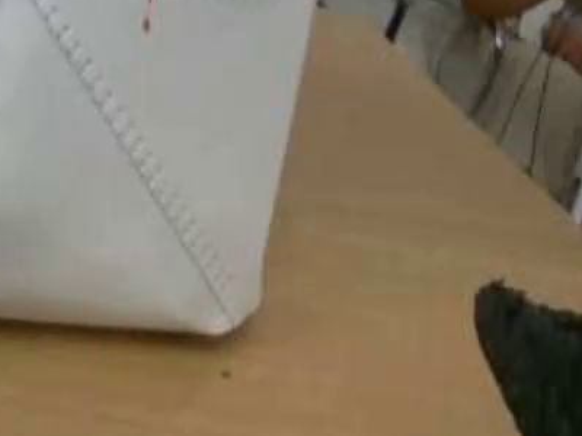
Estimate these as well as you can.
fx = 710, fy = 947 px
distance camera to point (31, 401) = 0.215 meters.
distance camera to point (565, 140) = 1.764 meters.
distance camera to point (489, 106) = 1.949 meters.
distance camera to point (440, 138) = 0.569 meters.
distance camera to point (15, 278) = 0.220 meters.
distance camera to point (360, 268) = 0.360 meters.
